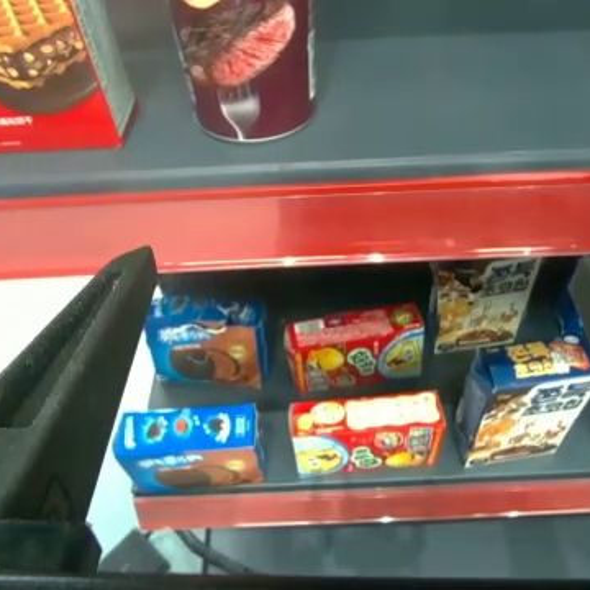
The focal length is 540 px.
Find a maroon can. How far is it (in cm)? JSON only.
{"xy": [246, 38], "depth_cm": 22.7}
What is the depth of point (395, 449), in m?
0.50
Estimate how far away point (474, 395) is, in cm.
47.2
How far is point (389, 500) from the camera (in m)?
0.52
